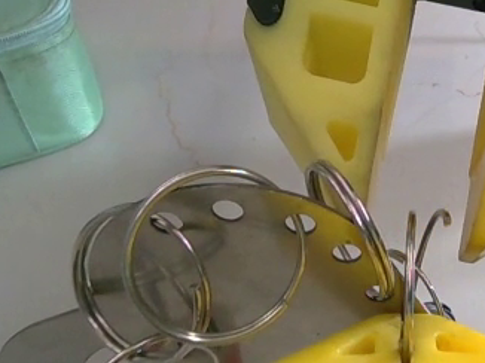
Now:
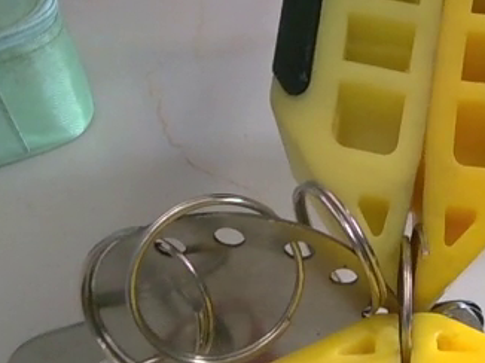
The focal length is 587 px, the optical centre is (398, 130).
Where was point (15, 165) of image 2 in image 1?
[24, 165]
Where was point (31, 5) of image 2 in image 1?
[44, 5]
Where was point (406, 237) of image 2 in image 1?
moved
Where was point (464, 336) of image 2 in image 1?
on the gripper
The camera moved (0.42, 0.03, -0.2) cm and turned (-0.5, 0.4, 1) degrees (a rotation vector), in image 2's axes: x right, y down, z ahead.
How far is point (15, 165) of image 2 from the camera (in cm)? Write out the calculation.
Same point in image 1: (24, 165)
Lens distortion: small
Without the rotation = (24, 165) rotated by (0.5, -0.4, -1) degrees = (19, 167)
Disparity in x = 19 − 15 = 4 px, too small to triangulate
Depth ≈ 38.3 cm
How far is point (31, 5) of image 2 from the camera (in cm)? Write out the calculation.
Same point in image 1: (44, 5)
Lens distortion: small
Without the rotation = (44, 5) rotated by (0.5, -0.4, -1) degrees = (36, 5)
Disparity in x = 36 − 31 = 5 px, too small to triangulate
Depth ≈ 37.5 cm
